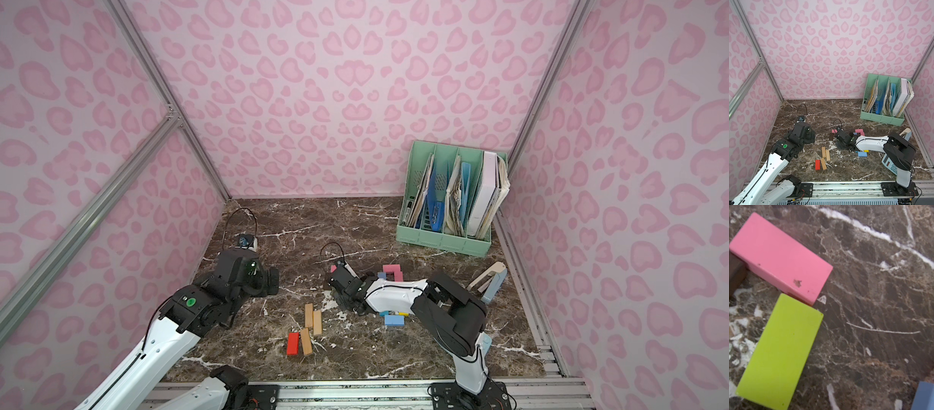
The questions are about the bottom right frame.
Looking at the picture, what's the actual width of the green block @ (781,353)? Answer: 3.0cm
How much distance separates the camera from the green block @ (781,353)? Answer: 9.6cm
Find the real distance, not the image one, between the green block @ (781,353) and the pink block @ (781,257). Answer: 5.6cm
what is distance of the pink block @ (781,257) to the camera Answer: 10.3cm
